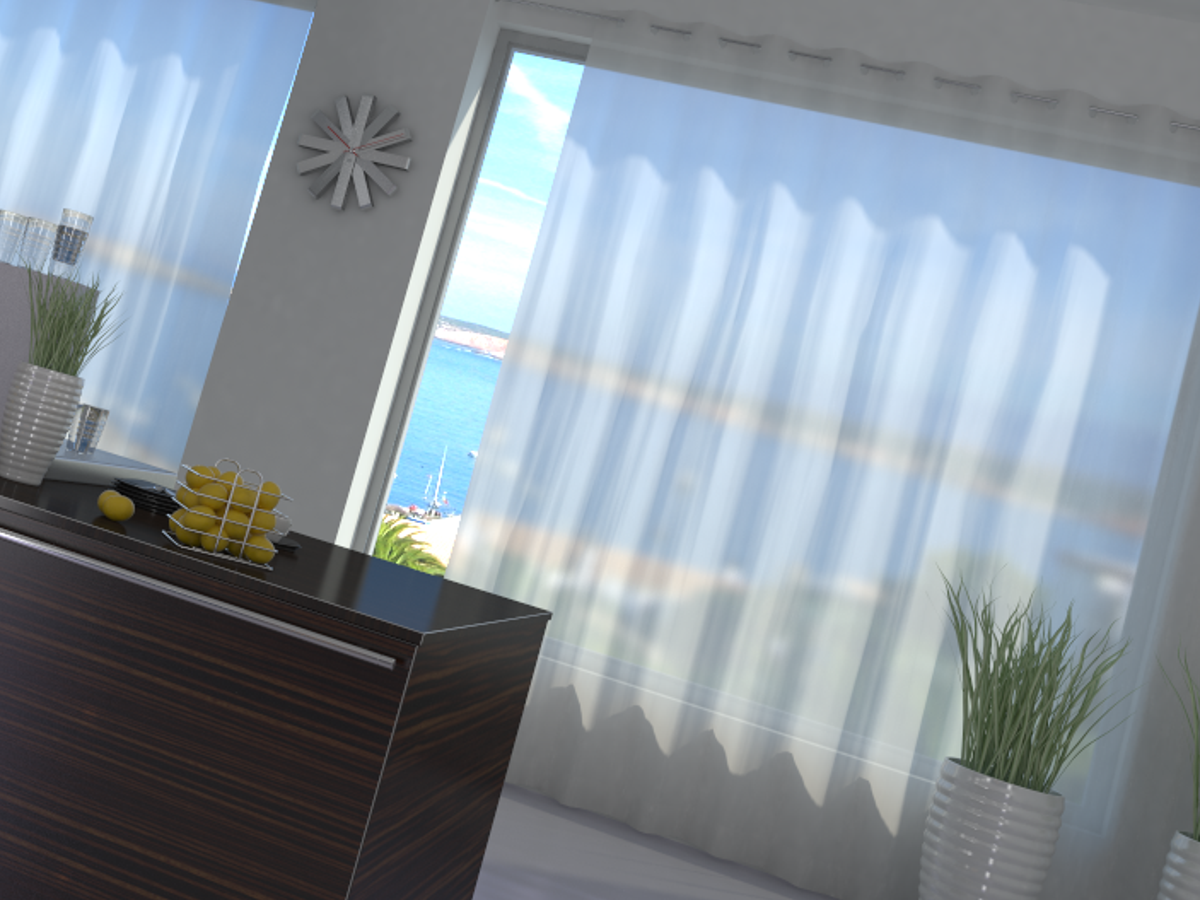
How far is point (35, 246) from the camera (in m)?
3.462
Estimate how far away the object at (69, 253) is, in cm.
347.3
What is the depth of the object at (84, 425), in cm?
379.7
